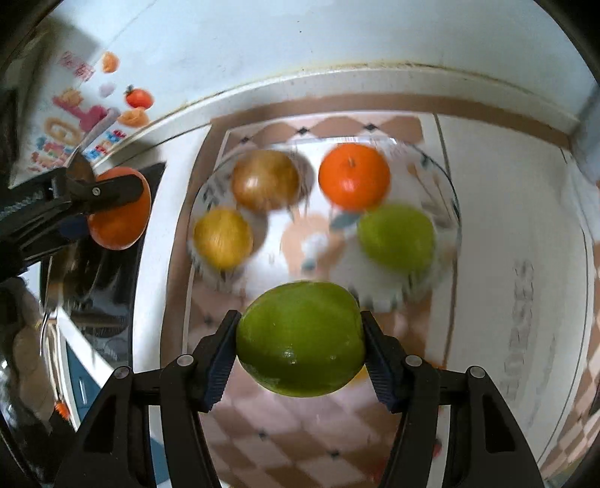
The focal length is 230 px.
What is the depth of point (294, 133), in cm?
26.1
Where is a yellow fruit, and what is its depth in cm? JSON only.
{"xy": [222, 238], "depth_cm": 19.3}
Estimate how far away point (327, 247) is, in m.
0.213
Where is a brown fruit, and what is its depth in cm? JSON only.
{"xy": [265, 180], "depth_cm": 18.5}
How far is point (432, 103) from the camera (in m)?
0.208
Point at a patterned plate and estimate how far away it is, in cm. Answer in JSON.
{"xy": [448, 195], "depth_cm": 16.6}
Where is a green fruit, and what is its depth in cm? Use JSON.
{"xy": [301, 339], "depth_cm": 8.7}
